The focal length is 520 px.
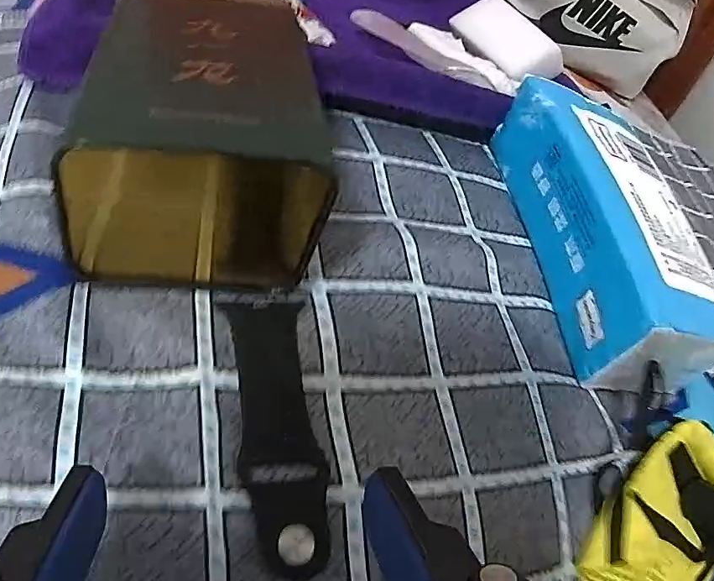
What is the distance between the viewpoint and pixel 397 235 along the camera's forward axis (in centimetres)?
21.9

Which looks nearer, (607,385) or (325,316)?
(325,316)

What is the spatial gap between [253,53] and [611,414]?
20.8 centimetres

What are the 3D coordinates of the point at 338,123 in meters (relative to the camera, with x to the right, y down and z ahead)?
(-0.007, -0.085, 0.257)

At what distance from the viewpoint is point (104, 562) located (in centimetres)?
11.0

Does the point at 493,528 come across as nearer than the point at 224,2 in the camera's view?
Yes

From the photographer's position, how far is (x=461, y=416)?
181 mm

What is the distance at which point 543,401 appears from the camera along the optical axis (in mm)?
200

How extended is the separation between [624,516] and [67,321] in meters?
0.215

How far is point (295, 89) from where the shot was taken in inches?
6.11

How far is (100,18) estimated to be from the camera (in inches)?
7.72

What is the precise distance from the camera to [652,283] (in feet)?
0.607

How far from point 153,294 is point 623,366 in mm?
190

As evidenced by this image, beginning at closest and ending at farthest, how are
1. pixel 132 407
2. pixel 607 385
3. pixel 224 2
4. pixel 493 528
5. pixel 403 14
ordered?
1. pixel 132 407
2. pixel 493 528
3. pixel 224 2
4. pixel 607 385
5. pixel 403 14

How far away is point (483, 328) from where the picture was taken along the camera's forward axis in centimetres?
21.1

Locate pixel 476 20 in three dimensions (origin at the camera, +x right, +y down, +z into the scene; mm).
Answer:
(102, -206, 353)

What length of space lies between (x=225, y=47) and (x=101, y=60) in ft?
0.136
